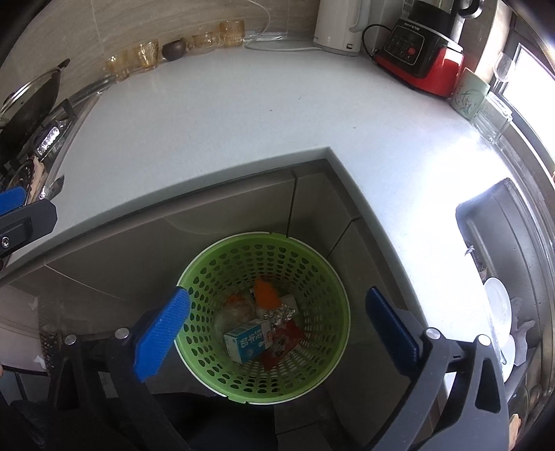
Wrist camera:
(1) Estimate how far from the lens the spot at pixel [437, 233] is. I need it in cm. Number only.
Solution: 17.6
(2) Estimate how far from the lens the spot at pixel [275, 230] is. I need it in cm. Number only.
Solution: 38.1
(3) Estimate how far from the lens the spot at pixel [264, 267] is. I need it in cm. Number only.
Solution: 44.3
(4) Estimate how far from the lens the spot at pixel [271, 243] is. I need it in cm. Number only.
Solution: 35.0
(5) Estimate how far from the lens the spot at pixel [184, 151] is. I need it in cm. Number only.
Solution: 21.5
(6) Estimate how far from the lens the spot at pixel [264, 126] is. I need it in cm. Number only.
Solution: 23.8
